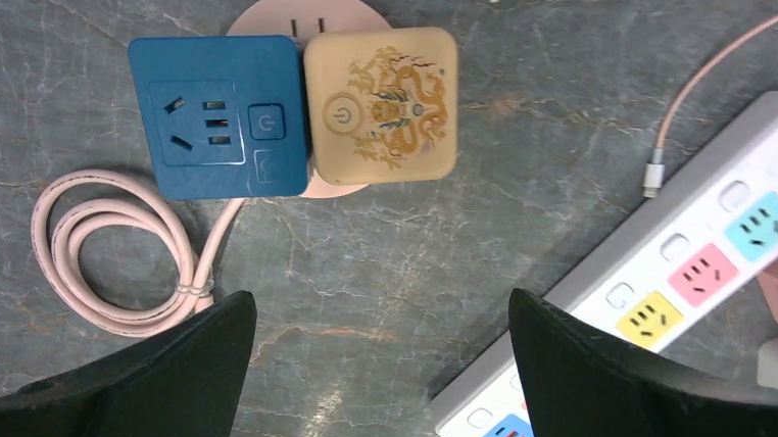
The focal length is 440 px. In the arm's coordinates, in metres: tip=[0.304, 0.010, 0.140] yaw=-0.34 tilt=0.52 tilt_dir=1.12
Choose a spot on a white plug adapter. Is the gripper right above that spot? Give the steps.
White plug adapter: at (704, 235)
Spot straight below the gripper: (368, 200)
Offset right in the image ≈ 0.200 m
Offset up in the image ≈ -0.018 m
Image right, in the arm's axes = (cos(yaw), sin(yaw)) = (cos(-0.34), sin(-0.34)) = (0.943, -0.333)
Image up, in the arm's axes = (-sin(yaw), cos(yaw)) = (0.333, 0.943)
Move = offset right × image right + offset up × image up = 0.200 × (0.943, -0.333) + (-0.018) × (0.333, 0.943) = (0.183, -0.084) m
Target = tip + move = (0.304, 0.010) + (0.183, -0.084) = (0.487, -0.074) m
Length of the move = √(0.183² + (-0.084)²) = 0.201 m
Lined up (within 0.02 m)? 0.201 ≥ 0.02, so no
